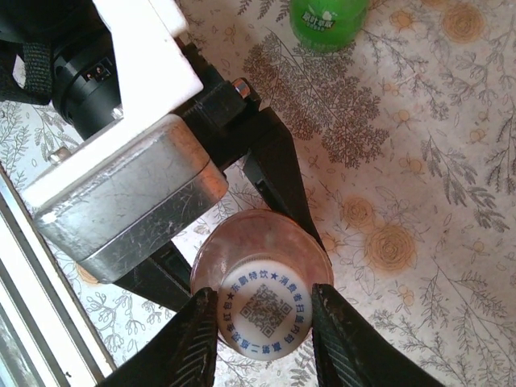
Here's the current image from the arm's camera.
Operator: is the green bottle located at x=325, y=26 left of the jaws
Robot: No
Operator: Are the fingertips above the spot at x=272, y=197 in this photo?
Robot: No
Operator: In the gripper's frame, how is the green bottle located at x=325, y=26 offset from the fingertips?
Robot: Right: 5.0 cm, up: 8.1 cm, forward: 21.5 cm
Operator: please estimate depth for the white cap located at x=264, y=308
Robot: 9.3 cm
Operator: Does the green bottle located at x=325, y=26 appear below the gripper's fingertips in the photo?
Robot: No
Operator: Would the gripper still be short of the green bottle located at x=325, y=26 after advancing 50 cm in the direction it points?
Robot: No
